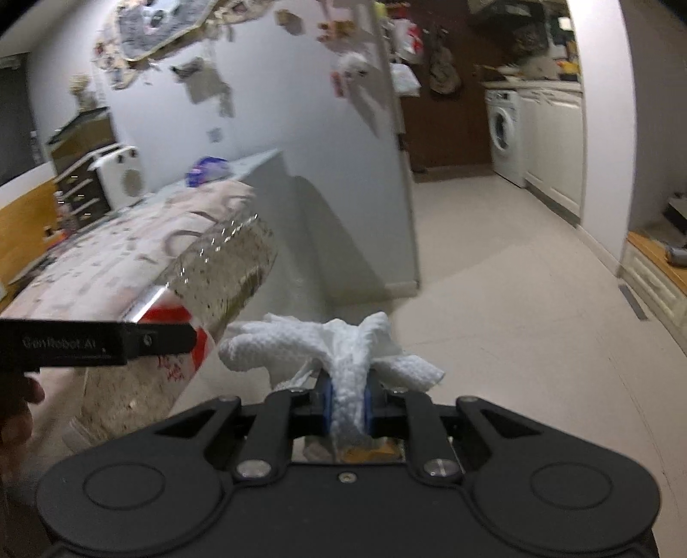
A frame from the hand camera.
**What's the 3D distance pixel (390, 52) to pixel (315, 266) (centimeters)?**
The real-world distance between pixel (390, 52) and pixel (315, 266) is approximately 220.3 cm.

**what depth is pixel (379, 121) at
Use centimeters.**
The distance between the lens and pixel (379, 121) is 100.1 cm.

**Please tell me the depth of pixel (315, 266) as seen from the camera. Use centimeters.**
Looking through the camera, pixel (315, 266) is about 116.7 cm away.

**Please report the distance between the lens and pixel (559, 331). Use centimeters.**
Pixel (559, 331) has a depth from the camera of 104.0 cm.

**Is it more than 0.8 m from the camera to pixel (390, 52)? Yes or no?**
Yes.

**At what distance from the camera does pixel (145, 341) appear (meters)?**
Measured from the camera, pixel (145, 341) is 0.136 m away.

